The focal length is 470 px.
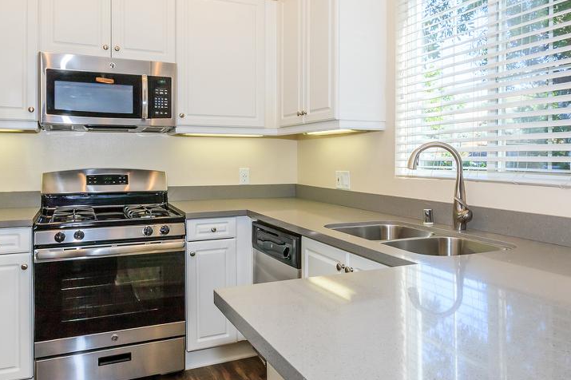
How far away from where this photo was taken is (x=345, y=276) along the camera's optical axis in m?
1.26

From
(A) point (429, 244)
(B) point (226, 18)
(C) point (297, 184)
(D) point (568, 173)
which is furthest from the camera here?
(C) point (297, 184)

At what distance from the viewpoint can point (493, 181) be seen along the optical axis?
1881mm

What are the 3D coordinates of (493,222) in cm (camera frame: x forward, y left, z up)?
(187, -83, -13)

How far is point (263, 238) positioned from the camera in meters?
2.60

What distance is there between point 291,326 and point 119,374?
1.89 metres

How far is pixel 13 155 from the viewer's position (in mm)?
2751

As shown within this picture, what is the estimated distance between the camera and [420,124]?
2.28 m

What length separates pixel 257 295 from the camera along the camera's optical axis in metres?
1.11

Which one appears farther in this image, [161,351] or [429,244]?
[161,351]

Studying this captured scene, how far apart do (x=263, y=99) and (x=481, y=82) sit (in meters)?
1.48

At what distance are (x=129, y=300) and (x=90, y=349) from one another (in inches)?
11.0

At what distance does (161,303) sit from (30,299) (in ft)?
2.01

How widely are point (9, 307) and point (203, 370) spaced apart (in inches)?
41.0

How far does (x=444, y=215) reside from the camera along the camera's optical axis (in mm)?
2118

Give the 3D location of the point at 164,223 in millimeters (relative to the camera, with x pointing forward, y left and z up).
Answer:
(2523, 635, -169)

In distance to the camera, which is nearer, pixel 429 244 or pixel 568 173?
pixel 568 173

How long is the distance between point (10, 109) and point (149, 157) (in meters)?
0.84

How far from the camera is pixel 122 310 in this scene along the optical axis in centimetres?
245

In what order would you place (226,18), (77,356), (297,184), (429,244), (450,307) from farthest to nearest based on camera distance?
(297,184)
(226,18)
(77,356)
(429,244)
(450,307)

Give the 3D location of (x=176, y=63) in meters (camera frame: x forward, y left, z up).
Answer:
(2.78, 0.65, 0.76)

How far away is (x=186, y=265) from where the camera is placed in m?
2.61

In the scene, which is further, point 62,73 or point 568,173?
point 62,73
